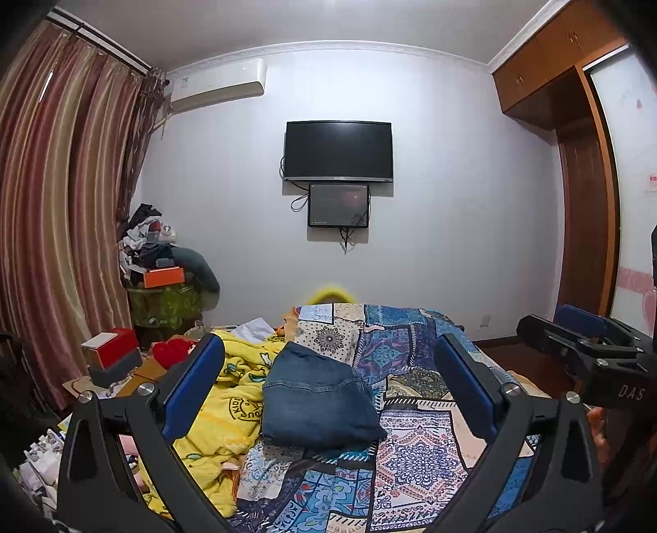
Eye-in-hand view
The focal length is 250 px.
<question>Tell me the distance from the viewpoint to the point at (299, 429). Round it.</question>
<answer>~0.4 m</answer>
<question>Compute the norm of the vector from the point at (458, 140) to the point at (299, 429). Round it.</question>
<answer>~2.0 m</answer>
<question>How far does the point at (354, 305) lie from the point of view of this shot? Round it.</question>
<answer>~1.0 m</answer>
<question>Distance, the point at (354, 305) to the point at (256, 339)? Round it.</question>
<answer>~0.4 m</answer>
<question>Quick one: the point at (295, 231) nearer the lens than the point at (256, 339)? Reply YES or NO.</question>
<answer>NO</answer>
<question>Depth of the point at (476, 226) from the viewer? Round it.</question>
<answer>~1.6 m</answer>
